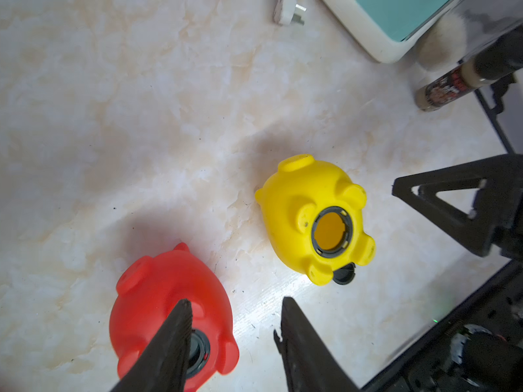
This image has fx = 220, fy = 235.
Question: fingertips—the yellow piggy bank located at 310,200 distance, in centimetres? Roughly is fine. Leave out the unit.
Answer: 13

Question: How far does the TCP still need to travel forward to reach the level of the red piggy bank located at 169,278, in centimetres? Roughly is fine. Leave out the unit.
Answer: 7

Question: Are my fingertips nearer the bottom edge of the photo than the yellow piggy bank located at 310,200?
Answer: yes

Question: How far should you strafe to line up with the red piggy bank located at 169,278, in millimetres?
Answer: left 55

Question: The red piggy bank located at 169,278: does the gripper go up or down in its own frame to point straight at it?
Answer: down

